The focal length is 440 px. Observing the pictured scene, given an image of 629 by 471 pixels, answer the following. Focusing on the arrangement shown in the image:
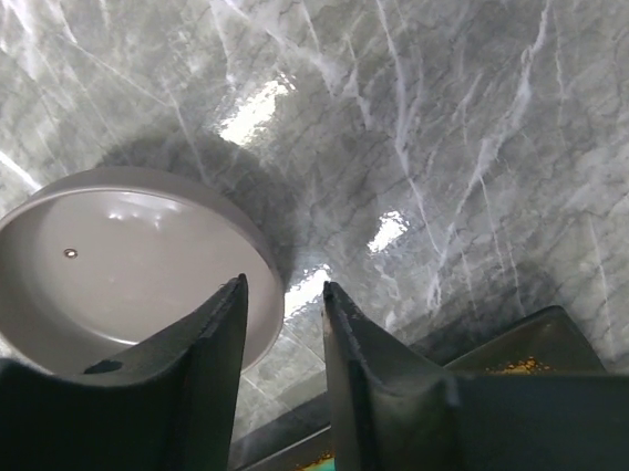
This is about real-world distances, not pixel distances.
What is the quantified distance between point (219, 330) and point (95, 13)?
0.433ft

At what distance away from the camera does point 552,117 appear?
0.534ft

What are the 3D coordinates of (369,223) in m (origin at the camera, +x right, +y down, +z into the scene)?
(0.023, -0.005, 0.182)

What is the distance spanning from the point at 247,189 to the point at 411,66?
7.9 cm

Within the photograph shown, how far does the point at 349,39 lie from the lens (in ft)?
0.51

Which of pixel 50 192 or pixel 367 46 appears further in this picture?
pixel 367 46

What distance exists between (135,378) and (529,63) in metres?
0.16

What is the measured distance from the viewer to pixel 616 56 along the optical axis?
154 millimetres

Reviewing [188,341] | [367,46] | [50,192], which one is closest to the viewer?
[188,341]

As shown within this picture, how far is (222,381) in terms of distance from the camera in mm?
106

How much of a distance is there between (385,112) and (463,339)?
110mm

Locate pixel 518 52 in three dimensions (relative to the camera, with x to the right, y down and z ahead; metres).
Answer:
(0.073, -0.065, 0.155)

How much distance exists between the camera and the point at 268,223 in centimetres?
18.5

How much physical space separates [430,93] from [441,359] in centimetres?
12.1

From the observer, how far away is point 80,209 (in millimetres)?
161

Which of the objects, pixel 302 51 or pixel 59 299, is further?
pixel 59 299

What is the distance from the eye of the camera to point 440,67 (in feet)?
0.52

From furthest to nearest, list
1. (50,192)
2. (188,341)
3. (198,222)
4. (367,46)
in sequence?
(198,222), (367,46), (50,192), (188,341)

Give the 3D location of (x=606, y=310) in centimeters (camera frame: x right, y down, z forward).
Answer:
(12.8, 3.3, 19.1)

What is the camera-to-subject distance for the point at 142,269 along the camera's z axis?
19.0 centimetres

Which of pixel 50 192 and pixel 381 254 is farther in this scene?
pixel 381 254

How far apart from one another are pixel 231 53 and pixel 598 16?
12.8 cm

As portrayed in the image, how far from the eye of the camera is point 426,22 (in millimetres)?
153
